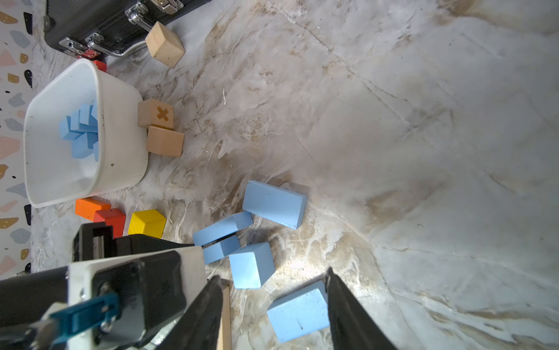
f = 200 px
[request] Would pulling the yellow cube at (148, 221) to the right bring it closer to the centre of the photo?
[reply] yes
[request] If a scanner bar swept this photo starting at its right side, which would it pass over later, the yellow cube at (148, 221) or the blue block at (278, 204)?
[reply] the yellow cube
